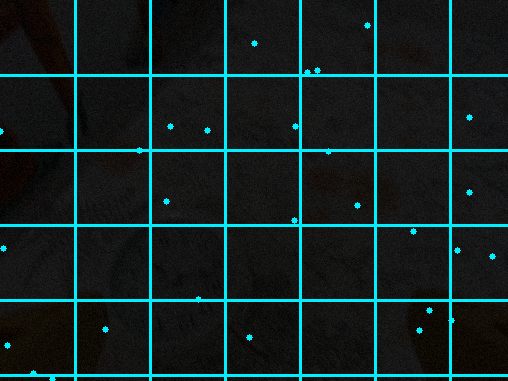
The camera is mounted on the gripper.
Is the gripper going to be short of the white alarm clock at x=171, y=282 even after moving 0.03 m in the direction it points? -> yes
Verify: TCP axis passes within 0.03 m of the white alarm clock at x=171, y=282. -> no
